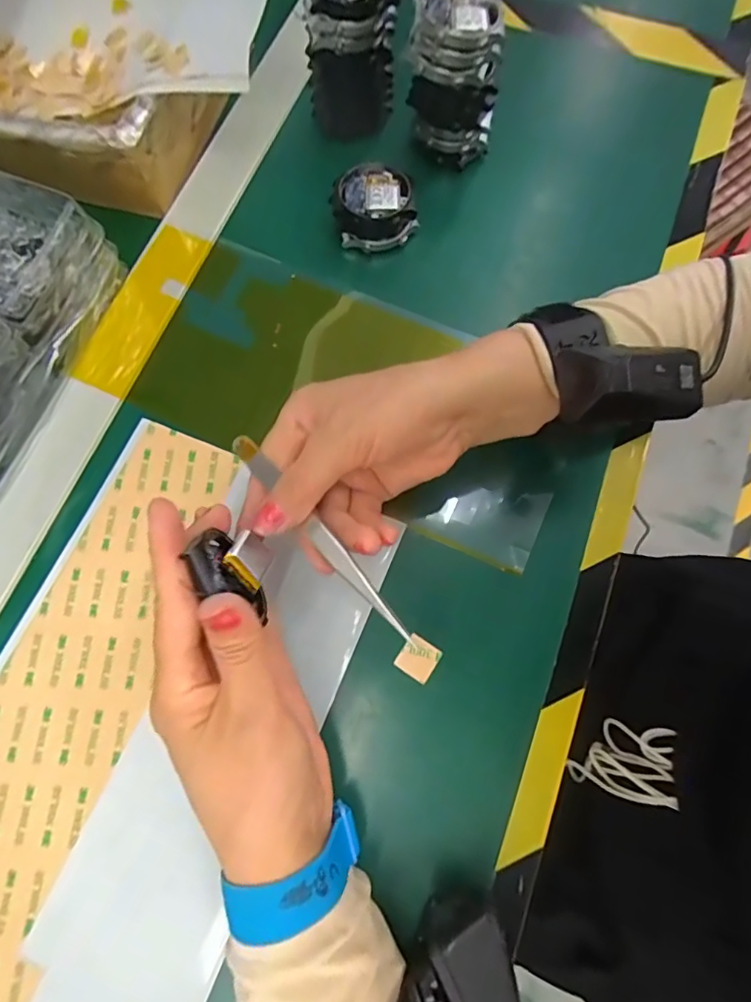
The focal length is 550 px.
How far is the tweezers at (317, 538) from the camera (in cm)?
24.8
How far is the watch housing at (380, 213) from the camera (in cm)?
35.4
